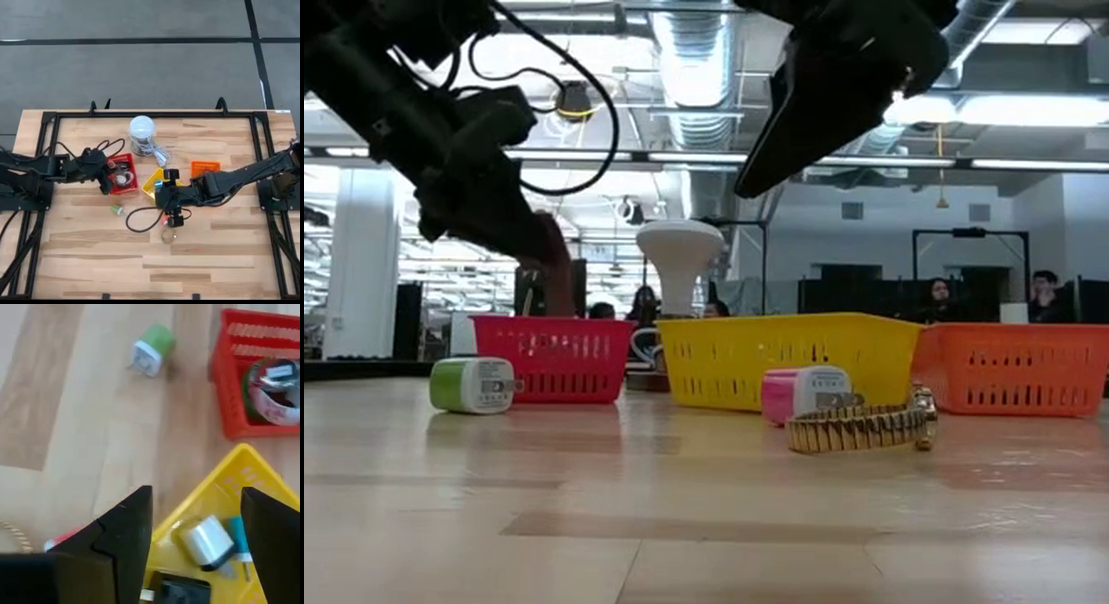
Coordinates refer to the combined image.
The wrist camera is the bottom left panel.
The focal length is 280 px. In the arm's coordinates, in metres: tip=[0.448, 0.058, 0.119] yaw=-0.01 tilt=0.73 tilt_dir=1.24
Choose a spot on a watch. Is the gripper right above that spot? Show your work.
Watch: pixel (280, 377)
Spot straight below the gripper: (139, 522)
Offset right in the image: about 0.115 m
Offset up in the image: about 0.127 m
Image right, in the arm's axes = (cos(yaw), sin(yaw)) = (cos(-0.01), sin(-0.01)) = (1.000, -0.010)
Image up, in the arm's axes = (-sin(yaw), cos(yaw)) = (0.010, 1.000)
Move = offset right * image right + offset up * image up = 0.115 * (1.000, -0.010) + 0.127 * (0.010, 1.000) = (0.116, 0.126) m
Target = tip + move = (0.448, 0.058) + (0.116, 0.126) = (0.564, 0.184) m
Distance to move = sqrt(0.116^2 + 0.126^2) = 0.171 m
Lined up (within 0.02 m)? 0.171 >= 0.02, so no
